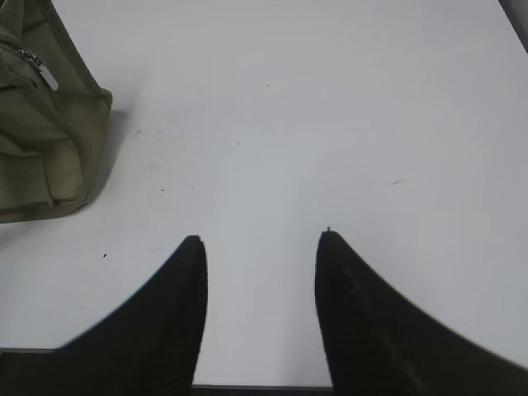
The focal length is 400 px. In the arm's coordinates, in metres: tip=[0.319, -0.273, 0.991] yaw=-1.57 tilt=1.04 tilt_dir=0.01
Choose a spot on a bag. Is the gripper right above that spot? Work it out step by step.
Bag: pixel (40, 139)
Where the gripper would land: (263, 386)
Error right in the picture ≈ -0.194 m
Error up in the picture ≈ 0.197 m
Picture right, in the arm's axes = (cos(yaw), sin(yaw)) = (cos(-1.57), sin(-1.57)) = (0.001, -1.000)
Picture up, in the arm's axes = (-sin(yaw), cos(yaw)) = (1.000, 0.001)
Move = error right × picture right + error up × picture up = -0.194 × (0.001, -1.000) + 0.197 × (1.000, 0.001) = (0.197, 0.194) m
Goal = tip + move = (0.319, -0.273) + (0.197, 0.194) = (0.516, -0.079) m
Length of the move = √(0.197² + 0.194²) = 0.276 m
Lined up (within 0.02 m)? 0.276 ≥ 0.02, so no
